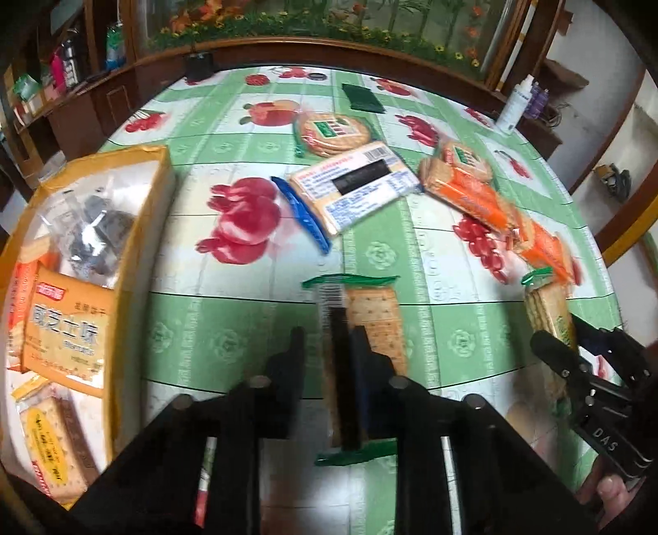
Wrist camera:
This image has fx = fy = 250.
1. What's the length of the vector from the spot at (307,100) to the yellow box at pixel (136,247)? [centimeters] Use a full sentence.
The 3D distance between the spot at (307,100) and the yellow box at pixel (136,247) comes to 30.5 cm.
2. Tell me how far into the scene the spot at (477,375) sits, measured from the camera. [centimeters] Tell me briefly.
The camera depth at the spot at (477,375) is 14.0 cm.
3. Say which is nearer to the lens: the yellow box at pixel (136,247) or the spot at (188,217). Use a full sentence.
Comparing the yellow box at pixel (136,247) and the spot at (188,217), the smaller distance from the camera belongs to the yellow box at pixel (136,247).
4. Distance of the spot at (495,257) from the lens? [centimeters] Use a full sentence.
The spot at (495,257) appears at a camera distance of 19.5 cm.
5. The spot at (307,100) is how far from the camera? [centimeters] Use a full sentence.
The spot at (307,100) lies at roughly 29.8 cm from the camera.
